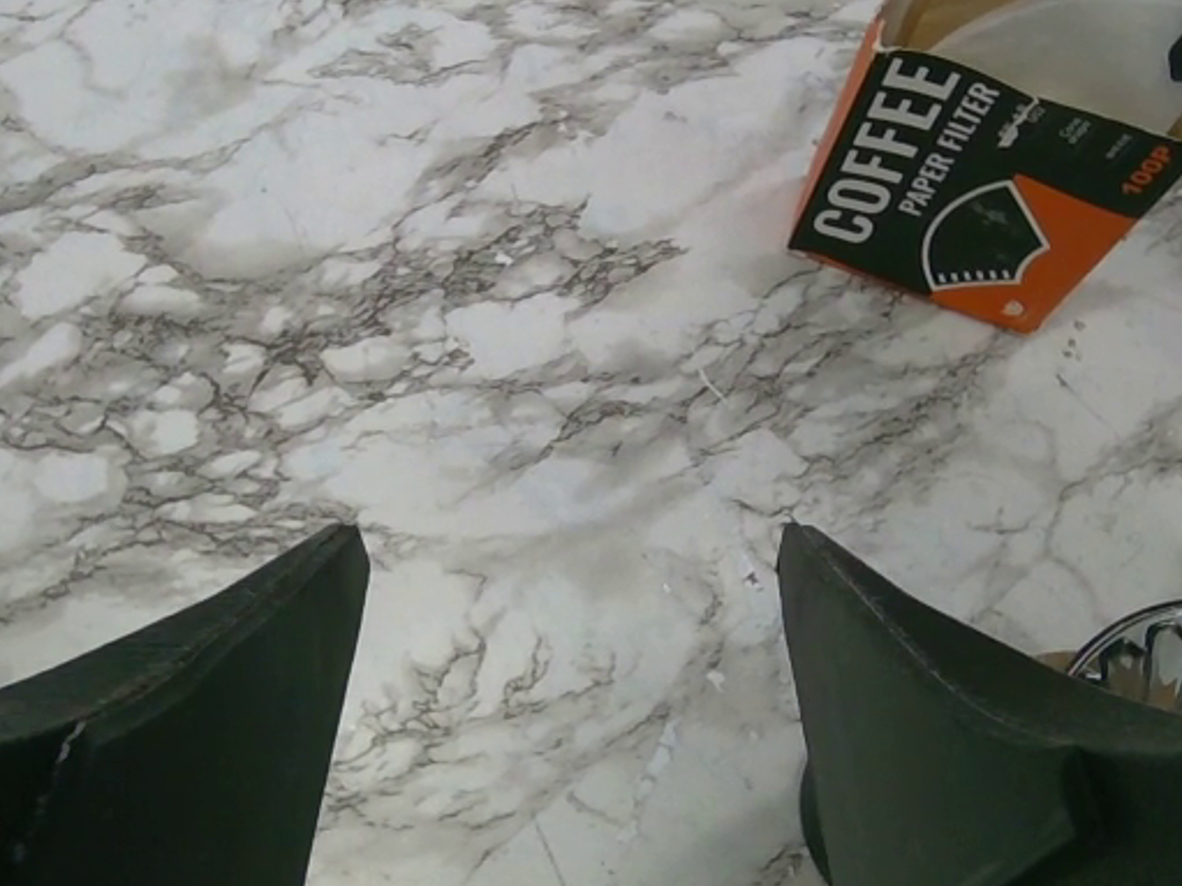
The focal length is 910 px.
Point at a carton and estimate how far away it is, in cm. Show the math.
Pixel: (963, 188)
Opposite edges: (879, 10), (1125, 232)
Apparent size = sqrt((1125 - 879)^2 + (232 - 10)^2) = 331 px
True size: about 14.2 cm
Depth = focal length * true size / apparent size = 910 * 14.2 / 331 = 39.0 cm
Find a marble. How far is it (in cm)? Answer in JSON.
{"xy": [311, 195], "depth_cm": 45.4}
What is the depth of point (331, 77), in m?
0.48
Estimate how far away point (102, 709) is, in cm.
7.7
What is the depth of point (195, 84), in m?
0.47
